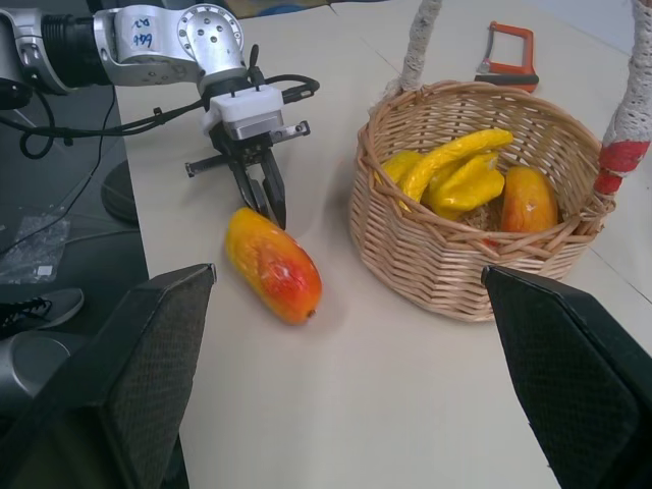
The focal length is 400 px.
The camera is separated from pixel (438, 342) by 31.1 cm.
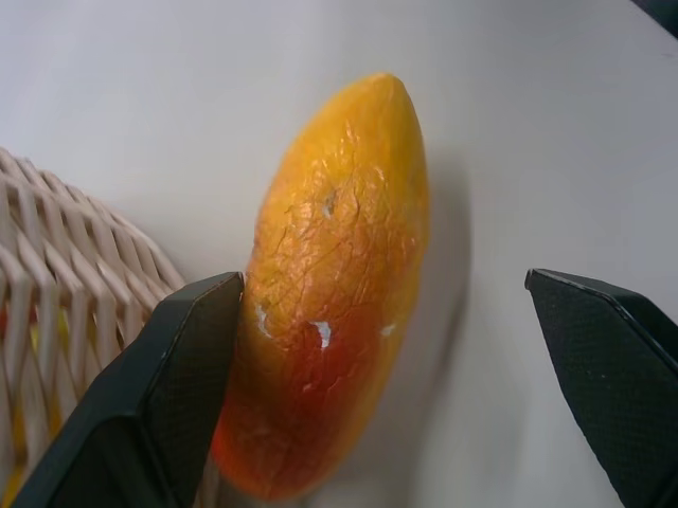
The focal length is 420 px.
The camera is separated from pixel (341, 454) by 9.3 cm.
